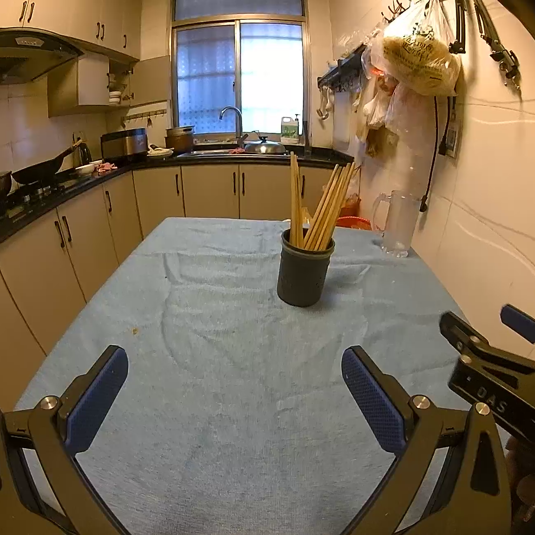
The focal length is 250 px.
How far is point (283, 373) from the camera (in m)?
0.28
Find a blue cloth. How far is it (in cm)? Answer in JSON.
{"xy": [233, 426], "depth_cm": 22.6}
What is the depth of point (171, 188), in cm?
155.7
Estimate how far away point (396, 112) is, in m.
0.54
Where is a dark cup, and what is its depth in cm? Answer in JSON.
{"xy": [302, 272], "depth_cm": 35.3}
